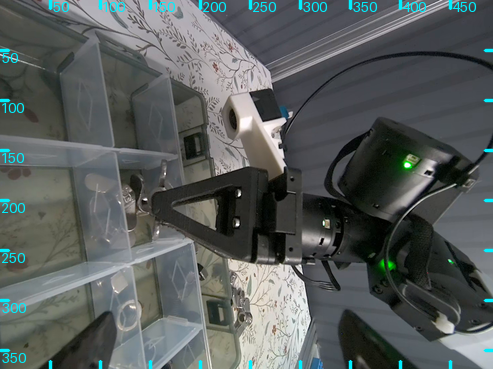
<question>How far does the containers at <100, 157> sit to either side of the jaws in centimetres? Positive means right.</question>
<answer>-8.6</answer>
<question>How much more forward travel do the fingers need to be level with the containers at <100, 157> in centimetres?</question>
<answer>9.1</answer>
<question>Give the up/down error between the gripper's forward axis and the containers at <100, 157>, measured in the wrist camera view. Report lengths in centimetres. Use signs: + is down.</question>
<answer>-3.9</answer>
